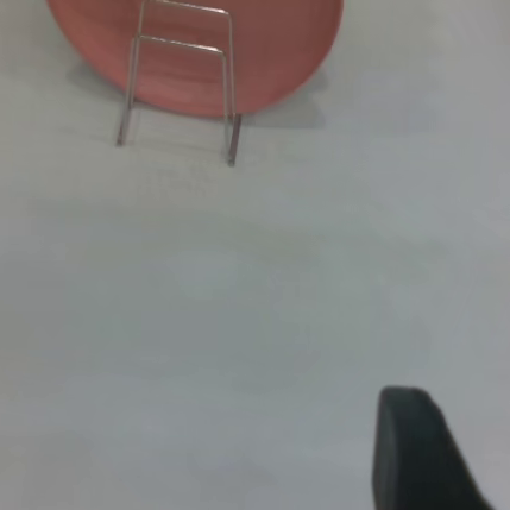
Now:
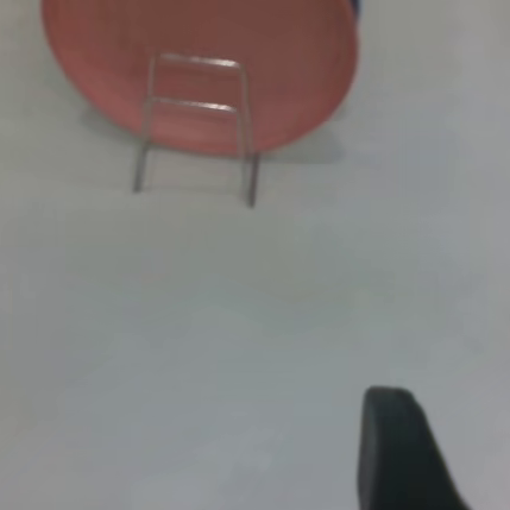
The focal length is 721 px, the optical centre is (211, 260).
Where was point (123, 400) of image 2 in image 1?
[95, 336]
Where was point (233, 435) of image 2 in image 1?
[205, 374]
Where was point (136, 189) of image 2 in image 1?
[118, 143]
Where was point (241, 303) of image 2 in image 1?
[219, 252]
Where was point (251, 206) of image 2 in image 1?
[232, 166]
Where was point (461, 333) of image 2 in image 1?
[434, 289]
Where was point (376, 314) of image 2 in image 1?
[351, 268]
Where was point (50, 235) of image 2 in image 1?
[30, 180]
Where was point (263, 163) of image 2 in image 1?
[245, 126]
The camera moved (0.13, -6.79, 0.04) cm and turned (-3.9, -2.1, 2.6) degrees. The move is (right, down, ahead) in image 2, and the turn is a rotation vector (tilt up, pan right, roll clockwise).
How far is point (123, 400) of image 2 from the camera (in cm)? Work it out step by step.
Same point in image 1: (95, 336)
Lens distortion: small
Corrected for the turn = (95, 336) rotated by (3.9, 2.1, -2.6) degrees = (125, 291)
Disparity in y = 291 − 400 = -109 px
Pixels from centre = 291 − 260 = 31 px
Depth = (focal length × move down − pixels from centre × move ahead) / disparity = (721 × (-6.79) − 31 × 0.04) / (-109) = (-4895.59 − 1.24) / (-109) = -4896.83 / (-109) = 44.9 cm
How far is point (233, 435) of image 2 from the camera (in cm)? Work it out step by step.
Same point in image 1: (205, 374)
Lens distortion: small
Corrected for the turn = (205, 374) rotated by (3.9, 2.1, -2.6) degrees = (235, 324)
Disparity in y = 324 − 435 = -111 px
Pixels from centre = 324 − 260 = 64 px
Depth = (focal length × move down − pixels from centre × move ahead) / disparity = (721 × (-6.79) − 64 × 0.04) / (-111) = (-4895.59 − 2.56) / (-111) = -4898.15 / (-111) = 44.1 cm
